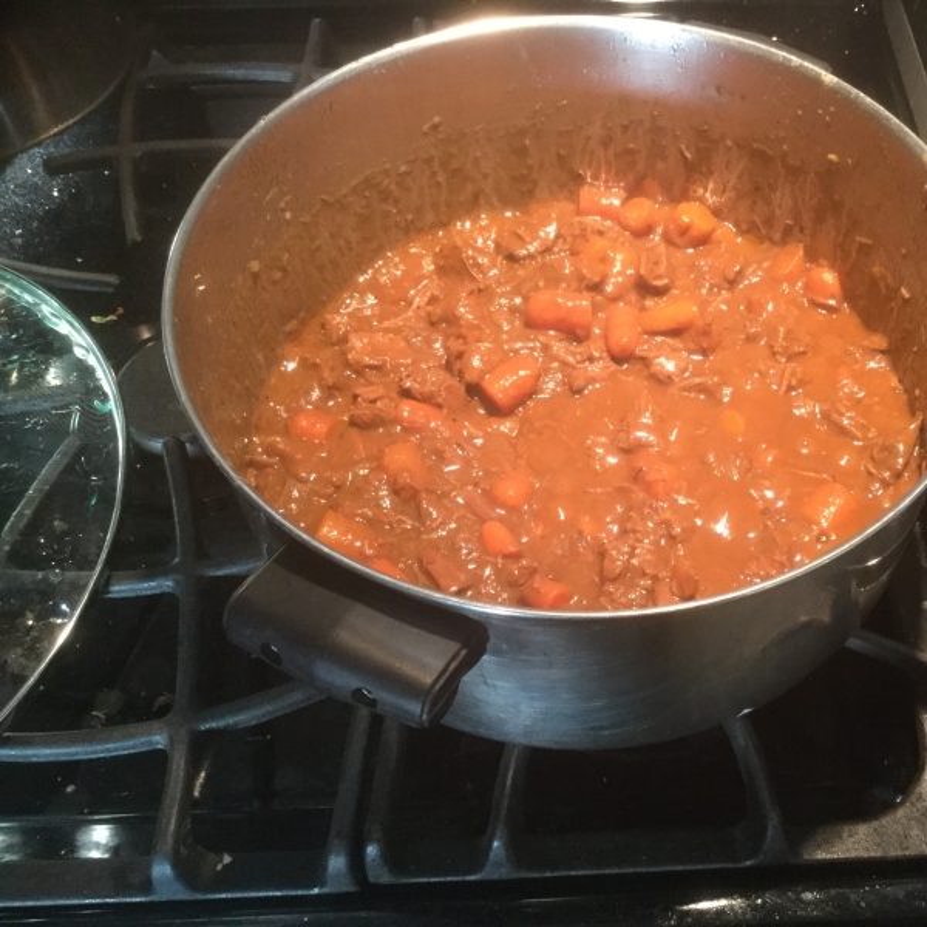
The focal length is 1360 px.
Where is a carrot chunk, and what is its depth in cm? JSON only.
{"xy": [560, 312], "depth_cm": 61.2}
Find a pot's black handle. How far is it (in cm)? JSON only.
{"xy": [354, 635], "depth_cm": 42.0}
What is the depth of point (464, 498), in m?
0.563
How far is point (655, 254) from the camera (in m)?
0.628
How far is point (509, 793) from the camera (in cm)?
47.0
